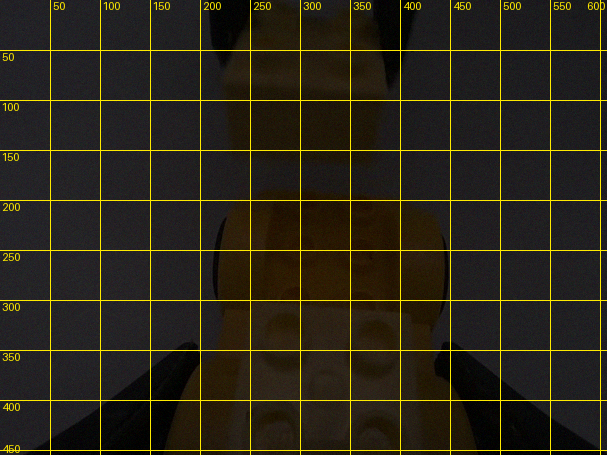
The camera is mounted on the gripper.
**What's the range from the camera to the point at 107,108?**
17 cm.

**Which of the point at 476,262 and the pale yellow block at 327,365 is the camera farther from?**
The point at 476,262.

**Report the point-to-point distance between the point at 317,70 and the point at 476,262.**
9 cm.

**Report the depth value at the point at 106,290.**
12 cm.

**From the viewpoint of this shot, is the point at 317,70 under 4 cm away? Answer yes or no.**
No.

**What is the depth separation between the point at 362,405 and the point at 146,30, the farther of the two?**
16 cm.

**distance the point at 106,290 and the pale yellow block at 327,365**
9 cm.

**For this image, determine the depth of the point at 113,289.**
12 cm.

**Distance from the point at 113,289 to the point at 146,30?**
17 cm.

